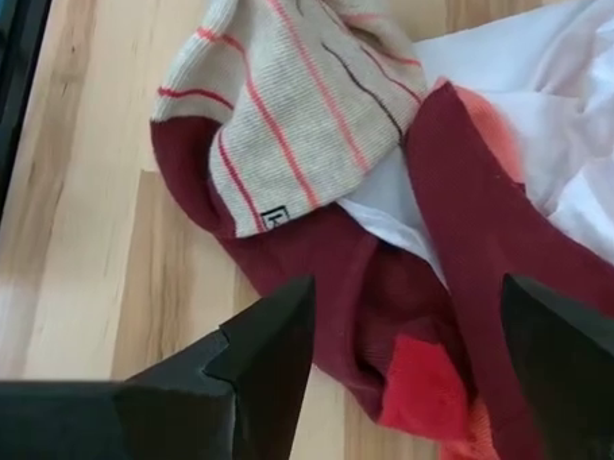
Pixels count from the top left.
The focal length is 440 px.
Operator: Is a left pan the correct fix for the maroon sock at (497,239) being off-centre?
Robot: no
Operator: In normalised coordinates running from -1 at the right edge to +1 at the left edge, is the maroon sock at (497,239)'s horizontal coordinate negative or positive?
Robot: negative
